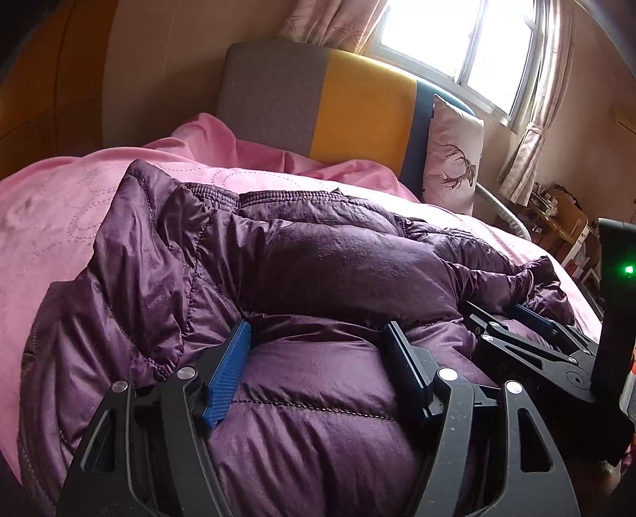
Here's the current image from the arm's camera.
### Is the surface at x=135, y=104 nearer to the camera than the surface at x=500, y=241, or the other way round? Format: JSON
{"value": "surface at x=500, y=241"}

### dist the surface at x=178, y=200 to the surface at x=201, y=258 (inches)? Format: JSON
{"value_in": 1.7}

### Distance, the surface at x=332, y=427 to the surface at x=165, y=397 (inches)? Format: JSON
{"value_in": 2.1}

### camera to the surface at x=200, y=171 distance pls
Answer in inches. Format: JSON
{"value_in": 11.8}

